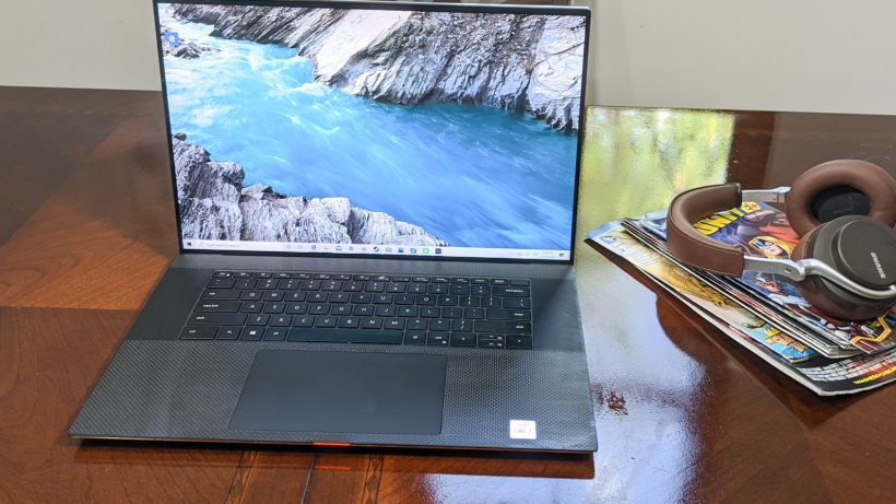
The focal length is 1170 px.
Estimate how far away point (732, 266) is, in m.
0.992
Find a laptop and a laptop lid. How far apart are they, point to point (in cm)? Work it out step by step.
Laptop: pixel (362, 229), depth ≈ 102.4 cm
Laptop lid: pixel (374, 128), depth ≈ 99.6 cm
Offset in the image plane ≈ 8.7 cm
Depth offset = 102.4 - 99.6 = 2.8 cm
Total distance = √(offset in the image plane² + depth offset²) = √(8.7² + 2.8²) = 9.1 cm
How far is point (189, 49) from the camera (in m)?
0.981
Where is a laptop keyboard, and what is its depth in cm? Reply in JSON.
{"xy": [363, 309], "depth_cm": 97.6}
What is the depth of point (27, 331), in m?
0.965
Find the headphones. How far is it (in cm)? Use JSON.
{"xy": [826, 230], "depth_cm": 97.1}
